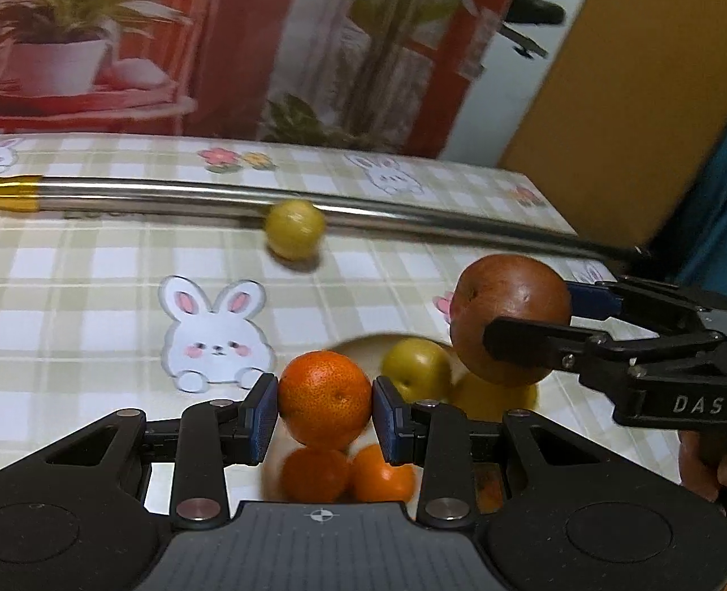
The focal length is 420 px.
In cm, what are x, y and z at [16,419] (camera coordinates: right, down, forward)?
(-18.9, 7.2, 16.7)

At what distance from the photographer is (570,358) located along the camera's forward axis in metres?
0.152

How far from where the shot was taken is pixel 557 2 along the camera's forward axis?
34.78 inches

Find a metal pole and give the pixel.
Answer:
[161,194]

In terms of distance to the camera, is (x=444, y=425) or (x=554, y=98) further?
(x=554, y=98)

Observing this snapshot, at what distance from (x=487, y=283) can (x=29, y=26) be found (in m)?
0.625

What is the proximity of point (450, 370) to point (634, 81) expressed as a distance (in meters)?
0.608

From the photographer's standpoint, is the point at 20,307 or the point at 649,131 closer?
the point at 20,307

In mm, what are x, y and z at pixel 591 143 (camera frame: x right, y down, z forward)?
(394, -251, 608)

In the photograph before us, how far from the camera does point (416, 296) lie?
1.195 ft

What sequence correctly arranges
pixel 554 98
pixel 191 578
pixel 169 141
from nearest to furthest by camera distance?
pixel 191 578, pixel 169 141, pixel 554 98

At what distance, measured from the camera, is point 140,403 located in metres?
0.211

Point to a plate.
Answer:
(358, 345)

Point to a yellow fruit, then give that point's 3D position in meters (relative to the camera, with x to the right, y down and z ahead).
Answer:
[294,229], at (-0.052, -0.050, 0.315)

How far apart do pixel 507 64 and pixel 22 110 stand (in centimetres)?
109.2

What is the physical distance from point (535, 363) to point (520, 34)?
1003 millimetres

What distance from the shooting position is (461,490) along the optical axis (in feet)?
0.221

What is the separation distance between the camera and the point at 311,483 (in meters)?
0.187

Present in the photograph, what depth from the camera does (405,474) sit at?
194 millimetres

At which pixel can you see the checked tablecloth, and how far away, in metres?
(47, 297), 0.226 metres

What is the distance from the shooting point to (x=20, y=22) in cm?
32.5

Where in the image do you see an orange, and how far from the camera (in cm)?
(325, 397), 14.3 cm
